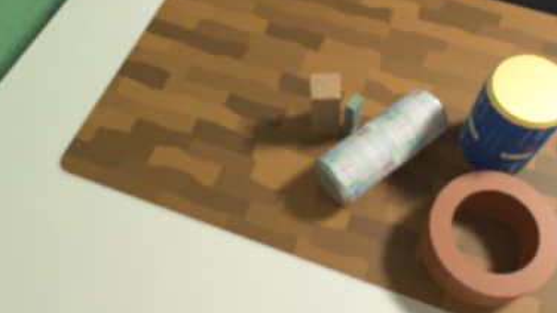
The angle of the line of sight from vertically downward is 26°.
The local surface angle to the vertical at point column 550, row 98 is 90°.
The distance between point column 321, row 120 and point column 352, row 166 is 0.070 m.
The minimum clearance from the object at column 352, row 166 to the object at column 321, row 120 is 0.019 m.
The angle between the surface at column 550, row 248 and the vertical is 90°.
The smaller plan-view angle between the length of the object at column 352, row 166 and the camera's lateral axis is 36°.
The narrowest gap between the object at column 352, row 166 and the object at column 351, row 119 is 0.007 m.
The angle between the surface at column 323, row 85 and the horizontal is 0°.
